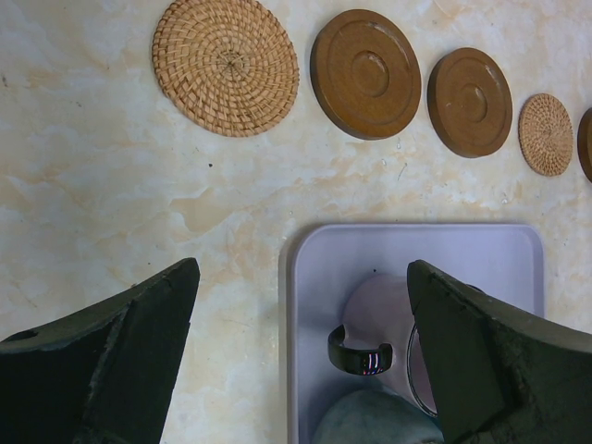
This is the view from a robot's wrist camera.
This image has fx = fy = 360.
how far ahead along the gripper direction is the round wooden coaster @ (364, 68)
21.6 centimetres
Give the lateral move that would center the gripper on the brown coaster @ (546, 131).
right by 28.2 centimetres
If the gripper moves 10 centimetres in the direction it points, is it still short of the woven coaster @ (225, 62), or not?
yes
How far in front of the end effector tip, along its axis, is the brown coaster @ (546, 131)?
27.1 centimetres
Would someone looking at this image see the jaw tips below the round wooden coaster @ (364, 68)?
yes
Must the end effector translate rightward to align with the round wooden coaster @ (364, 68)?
yes
